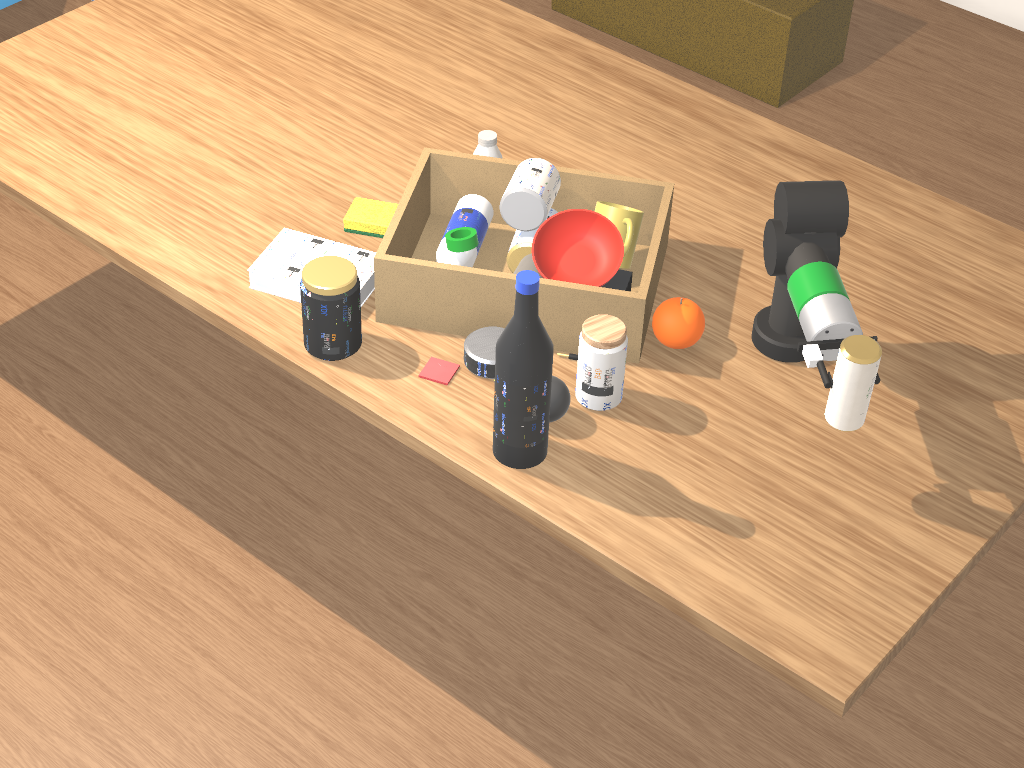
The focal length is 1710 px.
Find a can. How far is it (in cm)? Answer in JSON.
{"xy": [853, 382], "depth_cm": 218.3}
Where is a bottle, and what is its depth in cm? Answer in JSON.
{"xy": [523, 382], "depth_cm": 223.3}
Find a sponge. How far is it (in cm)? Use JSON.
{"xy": [369, 217], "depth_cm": 272.2}
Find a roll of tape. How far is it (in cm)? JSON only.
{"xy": [461, 239], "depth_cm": 255.6}
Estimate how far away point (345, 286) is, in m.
2.413
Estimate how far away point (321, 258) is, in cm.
245.5
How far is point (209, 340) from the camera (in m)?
3.578
